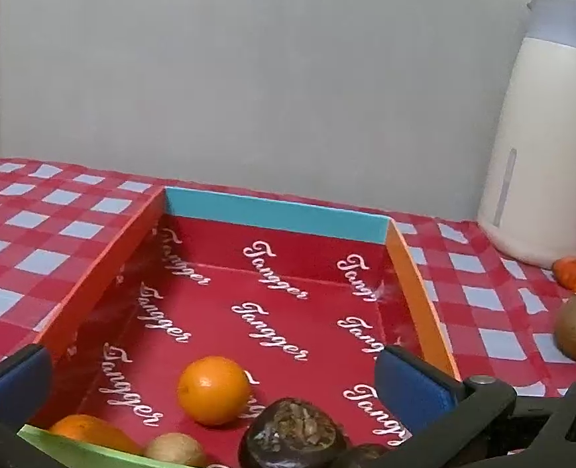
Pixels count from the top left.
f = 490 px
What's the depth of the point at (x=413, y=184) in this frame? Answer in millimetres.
approx. 574 millimetres
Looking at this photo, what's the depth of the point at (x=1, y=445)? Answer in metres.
approx. 0.065 metres
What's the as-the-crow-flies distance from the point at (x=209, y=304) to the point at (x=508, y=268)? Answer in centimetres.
approx. 28.2 centimetres
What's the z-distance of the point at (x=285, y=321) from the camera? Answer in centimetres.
approx. 31.4 centimetres
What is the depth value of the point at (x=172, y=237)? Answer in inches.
approx. 14.1 inches
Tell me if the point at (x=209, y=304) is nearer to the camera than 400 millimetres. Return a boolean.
true
